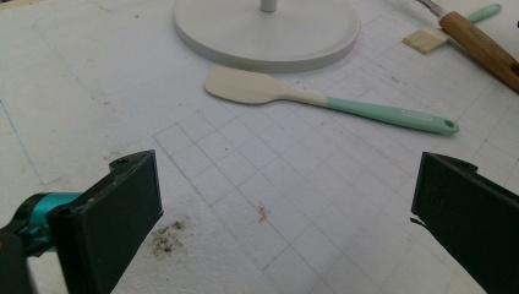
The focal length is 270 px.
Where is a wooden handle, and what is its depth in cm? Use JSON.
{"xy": [500, 63], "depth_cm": 25.8}
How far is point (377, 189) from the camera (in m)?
0.174
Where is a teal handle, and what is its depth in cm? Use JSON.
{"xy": [399, 116], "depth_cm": 20.8}
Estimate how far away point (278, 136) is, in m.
0.197
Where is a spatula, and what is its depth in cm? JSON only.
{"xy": [240, 86], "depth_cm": 22.7}
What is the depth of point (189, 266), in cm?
13.8
